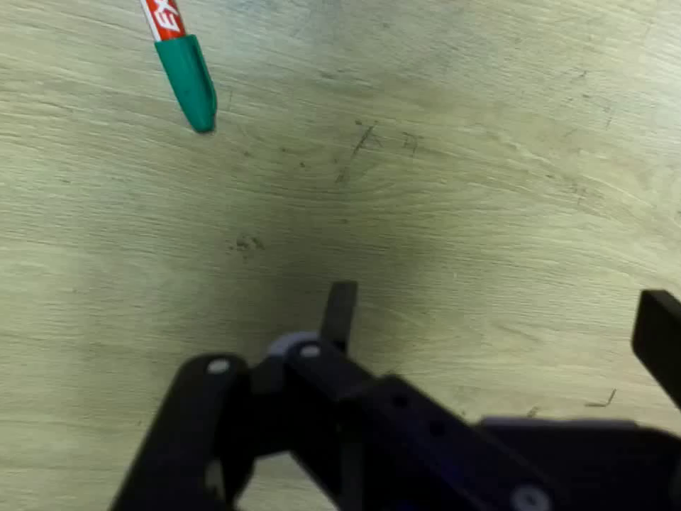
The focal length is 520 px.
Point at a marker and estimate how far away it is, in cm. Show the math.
Location: (177, 47)
Edges: (165, 69), (202, 55)
Size in the image = sqrt((202 - 165)^2 + (69 - 55)^2) = 40 px
Physical size ≈ 2.2 cm
Depth = focal length * physical size / size in the image = 520 * 2.2 / 40 = 28.6 cm
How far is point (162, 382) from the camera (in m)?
0.374
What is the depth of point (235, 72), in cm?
30.8
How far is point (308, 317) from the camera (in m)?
0.384
